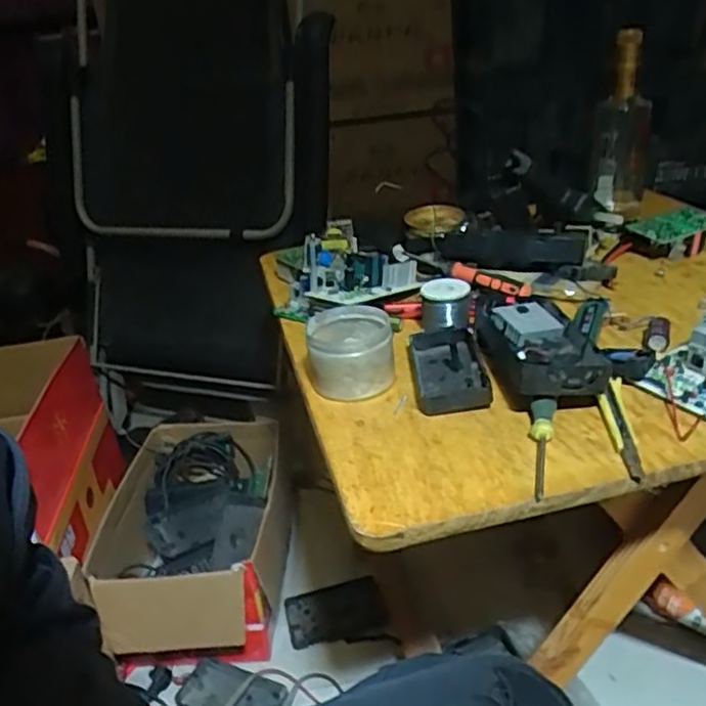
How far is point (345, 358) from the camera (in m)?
0.64
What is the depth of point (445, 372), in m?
0.65
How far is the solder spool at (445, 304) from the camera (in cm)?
73.7
